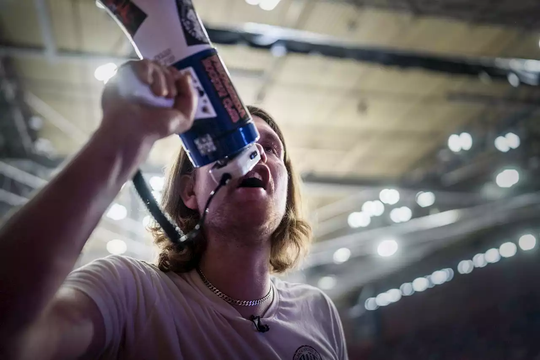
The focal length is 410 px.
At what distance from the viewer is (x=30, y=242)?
0.44 metres

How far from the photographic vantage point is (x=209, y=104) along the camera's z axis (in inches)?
26.2

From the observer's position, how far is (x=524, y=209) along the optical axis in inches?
256

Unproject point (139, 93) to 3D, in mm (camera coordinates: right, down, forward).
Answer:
(-173, -114, 544)

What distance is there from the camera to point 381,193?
586 centimetres

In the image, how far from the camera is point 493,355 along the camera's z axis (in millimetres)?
5711

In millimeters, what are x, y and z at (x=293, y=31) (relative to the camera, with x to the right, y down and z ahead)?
(161, -1017, 2838)

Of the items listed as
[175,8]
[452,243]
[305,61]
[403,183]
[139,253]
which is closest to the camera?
[175,8]

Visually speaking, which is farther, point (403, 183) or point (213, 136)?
point (403, 183)

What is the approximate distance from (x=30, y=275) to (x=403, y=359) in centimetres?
802

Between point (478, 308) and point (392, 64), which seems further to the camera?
point (478, 308)

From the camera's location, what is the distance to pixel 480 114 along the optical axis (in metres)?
5.03

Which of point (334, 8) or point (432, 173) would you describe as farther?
point (432, 173)

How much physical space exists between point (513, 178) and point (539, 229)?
1828mm

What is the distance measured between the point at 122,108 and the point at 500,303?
803 cm

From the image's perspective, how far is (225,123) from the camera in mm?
675

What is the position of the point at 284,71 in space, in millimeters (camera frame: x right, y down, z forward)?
(145, -1053, 4000)

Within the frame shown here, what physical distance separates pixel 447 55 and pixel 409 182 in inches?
106

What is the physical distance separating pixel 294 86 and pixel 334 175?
59.9 inches

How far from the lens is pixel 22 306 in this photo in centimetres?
44

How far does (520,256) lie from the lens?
6895 millimetres

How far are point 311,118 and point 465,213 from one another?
2.77 meters

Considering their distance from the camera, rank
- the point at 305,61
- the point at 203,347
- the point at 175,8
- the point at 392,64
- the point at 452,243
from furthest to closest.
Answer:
the point at 452,243 → the point at 305,61 → the point at 392,64 → the point at 203,347 → the point at 175,8
